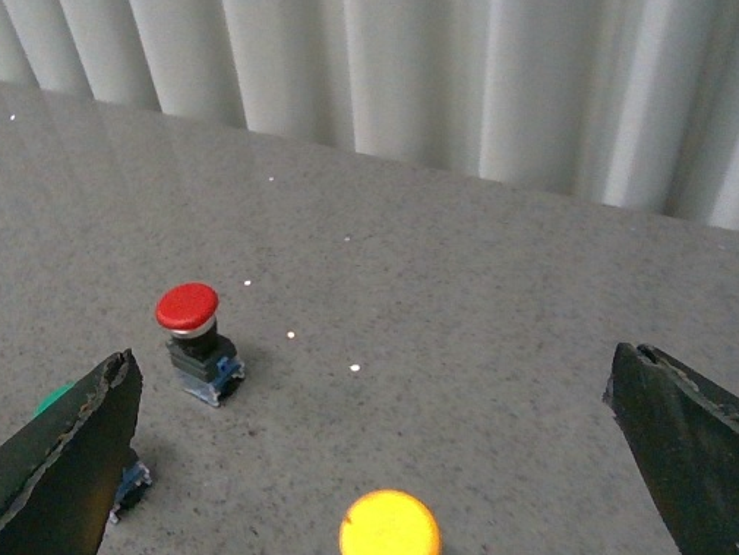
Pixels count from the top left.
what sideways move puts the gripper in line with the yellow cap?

2.3 cm right

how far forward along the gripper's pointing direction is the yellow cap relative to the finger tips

5.8 cm

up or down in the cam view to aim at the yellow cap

down

